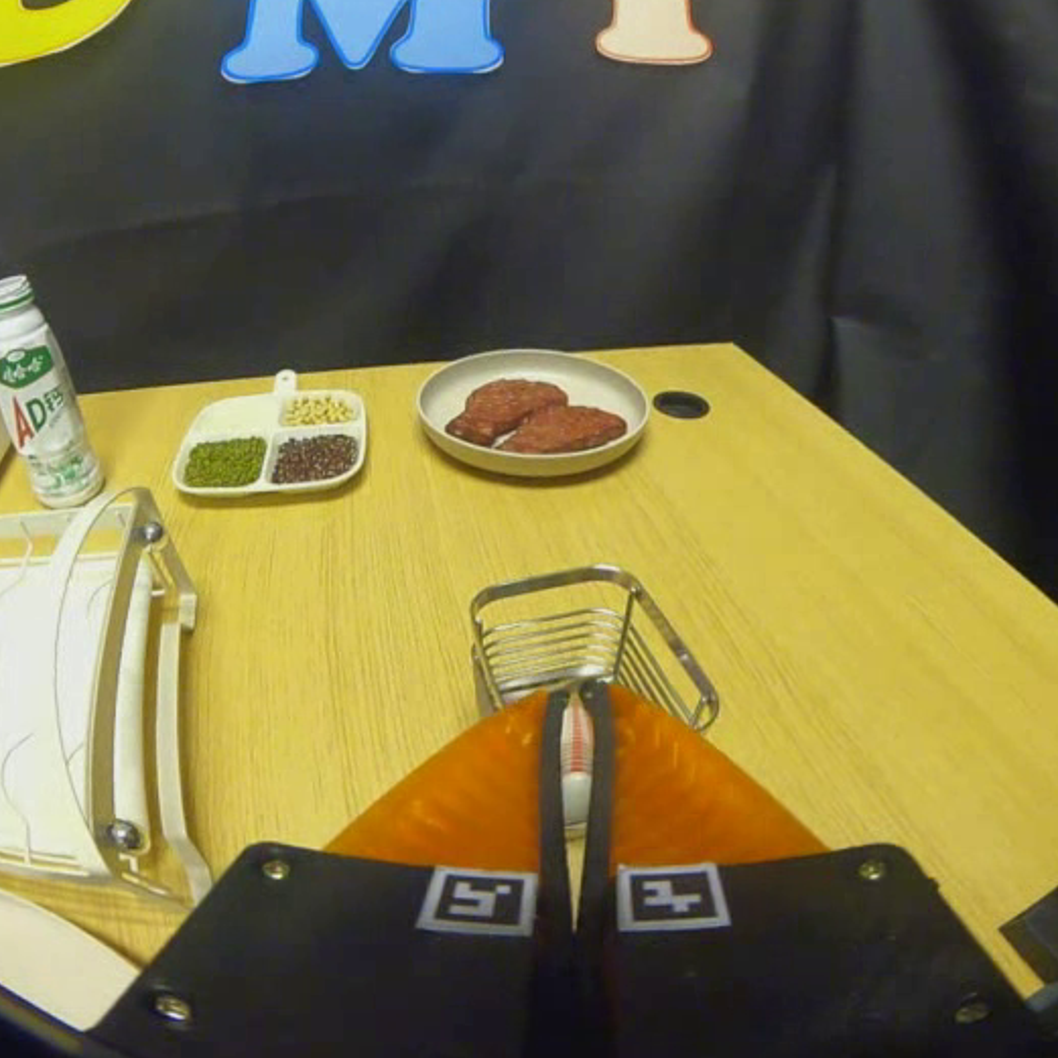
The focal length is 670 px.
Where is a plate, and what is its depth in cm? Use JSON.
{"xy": [602, 390], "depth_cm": 64.1}
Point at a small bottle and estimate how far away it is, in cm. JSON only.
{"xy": [33, 384], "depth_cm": 34.2}
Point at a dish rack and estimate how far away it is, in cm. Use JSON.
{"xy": [583, 634], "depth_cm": 36.1}
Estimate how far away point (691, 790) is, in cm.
9.5
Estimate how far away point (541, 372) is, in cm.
66.7
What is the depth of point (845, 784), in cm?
26.1
